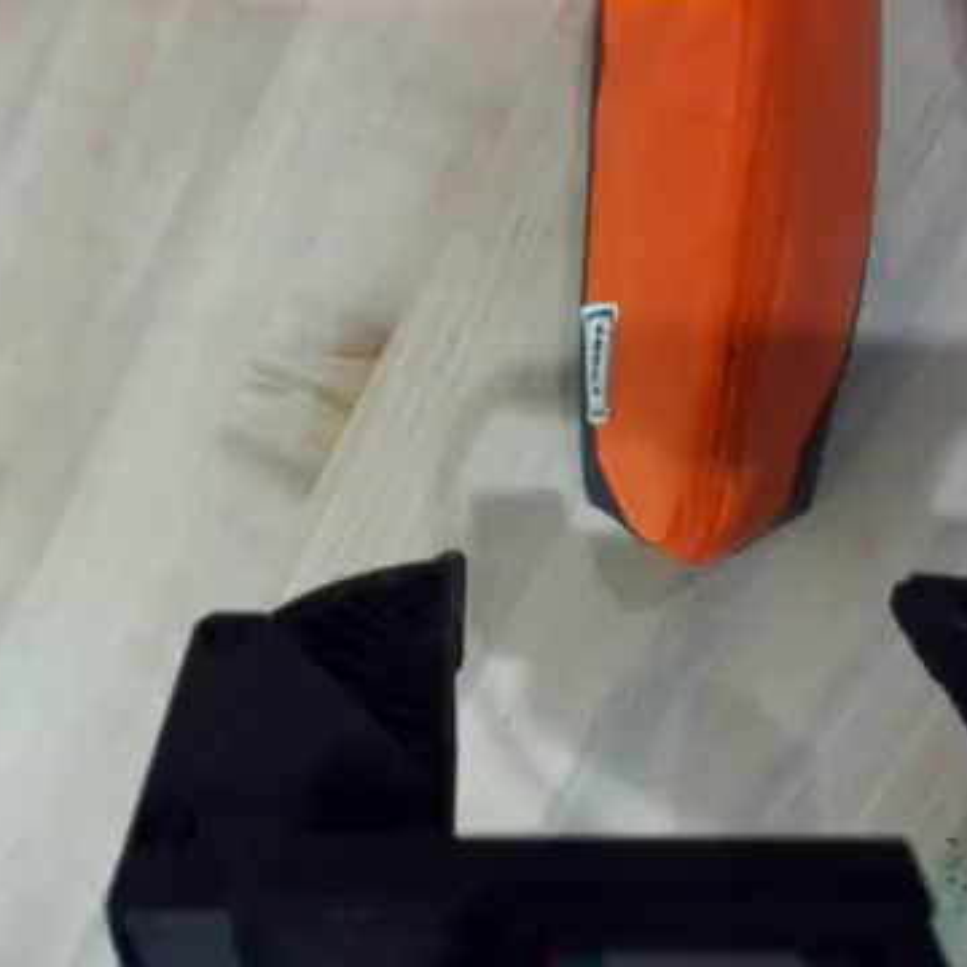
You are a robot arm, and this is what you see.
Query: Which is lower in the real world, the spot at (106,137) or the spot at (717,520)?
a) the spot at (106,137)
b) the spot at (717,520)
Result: a
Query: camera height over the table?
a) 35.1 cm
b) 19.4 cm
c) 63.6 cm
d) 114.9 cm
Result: a
